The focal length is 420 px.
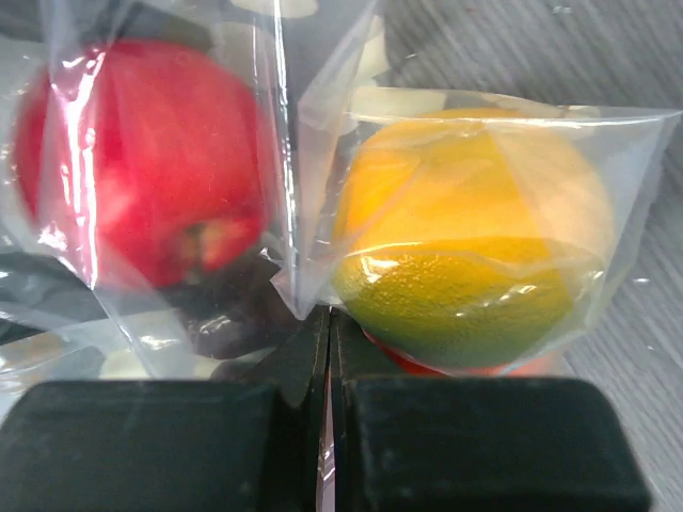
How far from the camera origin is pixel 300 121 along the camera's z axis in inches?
6.08

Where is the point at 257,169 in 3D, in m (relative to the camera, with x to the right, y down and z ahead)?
(-0.025, -0.029, 0.132)

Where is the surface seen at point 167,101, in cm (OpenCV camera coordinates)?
(-4.8, -4.5, 11.7)

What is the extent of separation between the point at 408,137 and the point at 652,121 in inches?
3.22

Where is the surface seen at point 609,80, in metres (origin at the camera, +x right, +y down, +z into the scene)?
(0.085, -0.056, 0.129)

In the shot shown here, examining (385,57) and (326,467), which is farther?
(385,57)

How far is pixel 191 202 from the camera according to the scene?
0.398 feet

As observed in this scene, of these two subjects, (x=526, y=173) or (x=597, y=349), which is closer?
(x=526, y=173)

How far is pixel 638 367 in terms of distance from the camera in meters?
0.154

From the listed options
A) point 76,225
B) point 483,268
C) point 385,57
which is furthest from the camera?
point 385,57

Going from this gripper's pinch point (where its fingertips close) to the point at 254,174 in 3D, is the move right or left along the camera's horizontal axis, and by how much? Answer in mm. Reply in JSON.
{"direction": "left", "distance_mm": 23}

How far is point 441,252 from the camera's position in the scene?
98 mm

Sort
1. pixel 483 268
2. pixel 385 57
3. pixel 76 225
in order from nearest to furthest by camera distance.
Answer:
pixel 483 268
pixel 76 225
pixel 385 57

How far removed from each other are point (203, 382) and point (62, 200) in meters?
0.110

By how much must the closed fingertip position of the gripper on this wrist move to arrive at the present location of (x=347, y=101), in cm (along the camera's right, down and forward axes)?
(0.6, -7.7, 0.6)

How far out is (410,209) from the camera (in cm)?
10.2

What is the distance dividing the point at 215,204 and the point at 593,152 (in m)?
0.118

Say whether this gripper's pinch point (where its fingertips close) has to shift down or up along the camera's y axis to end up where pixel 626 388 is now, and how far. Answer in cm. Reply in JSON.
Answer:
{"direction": "down", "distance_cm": 3.1}

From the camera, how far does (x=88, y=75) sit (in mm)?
112

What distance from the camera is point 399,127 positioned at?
4.38 inches

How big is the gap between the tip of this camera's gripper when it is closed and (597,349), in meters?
0.103

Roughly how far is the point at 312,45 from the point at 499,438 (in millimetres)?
157

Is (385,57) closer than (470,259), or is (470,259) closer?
(470,259)

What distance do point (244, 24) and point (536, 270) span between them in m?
0.137

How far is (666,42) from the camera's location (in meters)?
0.121

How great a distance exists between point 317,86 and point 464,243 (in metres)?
0.093

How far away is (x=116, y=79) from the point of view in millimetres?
113
